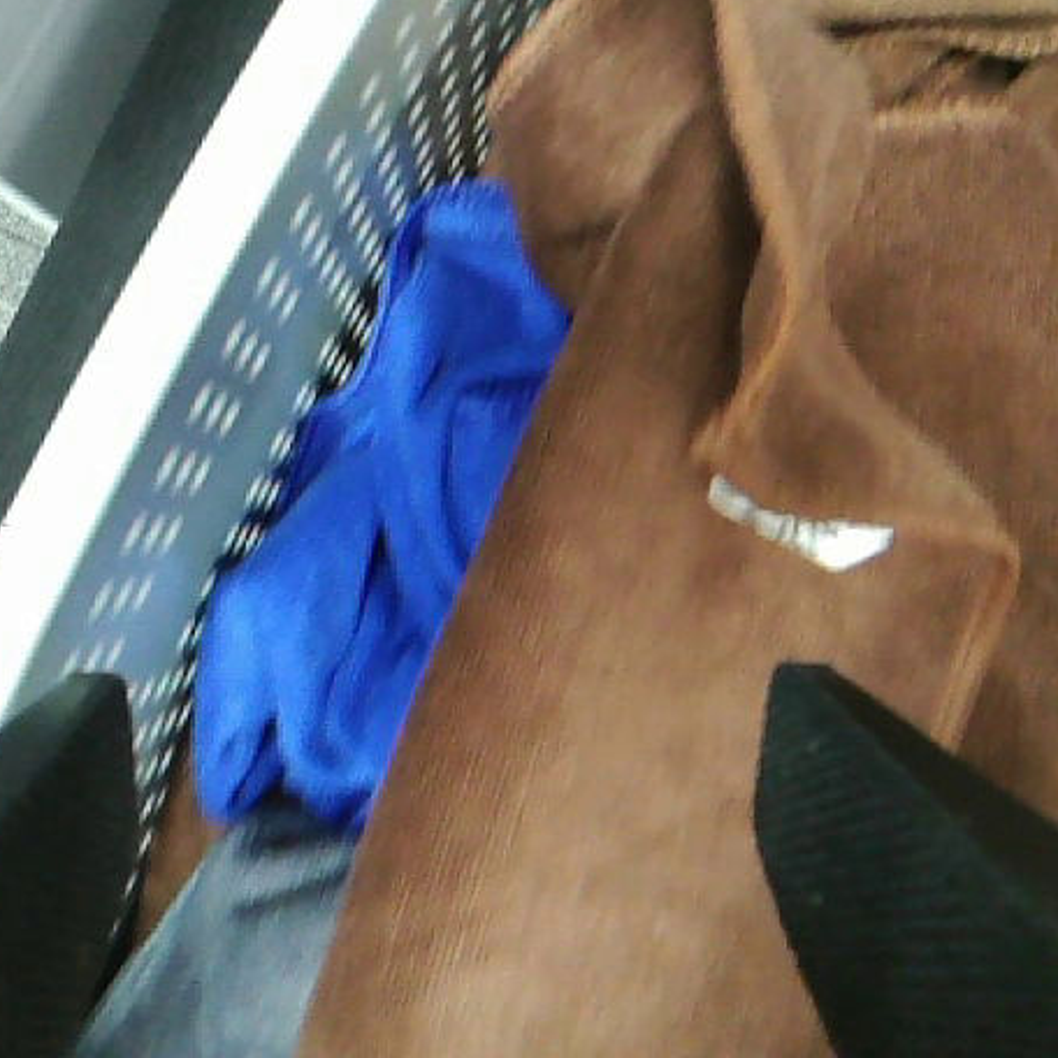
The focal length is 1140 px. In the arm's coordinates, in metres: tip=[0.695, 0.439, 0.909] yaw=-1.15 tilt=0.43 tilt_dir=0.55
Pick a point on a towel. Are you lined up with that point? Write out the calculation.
Towel: pixel (704, 643)
Where the gripper would land: (458, 663)
Offset right in the picture ≈ 0.043 m
Offset up in the picture ≈ 0.004 m
Picture right, in the arm's axes = (cos(yaw), sin(yaw)) = (cos(-1.15), sin(-1.15)) = (0.408, -0.913)
Picture up, in the arm's axes = (-sin(yaw), cos(yaw)) = (0.913, 0.408)
Move = offset right * picture right + offset up * picture up = 0.043 * (0.408, -0.913) + 0.004 * (0.913, 0.408) = (0.021, -0.038) m
Goal = tip + move = (0.695, 0.439) + (0.021, -0.038) = (0.716, 0.401) m
Distance to move = sqrt(0.021^2 + (-0.038)^2) = 0.043 m
Lined up (within 0.02 m)? 0.043 >= 0.02, so no
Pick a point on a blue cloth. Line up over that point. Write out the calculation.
Blue cloth: pixel (381, 527)
Where the gripper would land: (458, 663)
Offset right in the picture ≈ -0.016 m
Offset up in the picture ≈ 0.023 m
Picture right, in the arm's axes = (cos(yaw), sin(yaw)) = (cos(-1.15), sin(-1.15)) = (0.408, -0.913)
Picture up, in the arm's axes = (-sin(yaw), cos(yaw)) = (0.913, 0.408)
Move = offset right * picture right + offset up * picture up = -0.016 * (0.408, -0.913) + 0.023 * (0.913, 0.408) = (0.014, 0.024) m
Goal = tip + move = (0.695, 0.439) + (0.014, 0.024) = (0.709, 0.463) m
Distance to move = sqrt(0.014^2 + 0.024^2) = 0.028 m
Lined up before moving (within 0.02 m)? 0.028 >= 0.02, so no
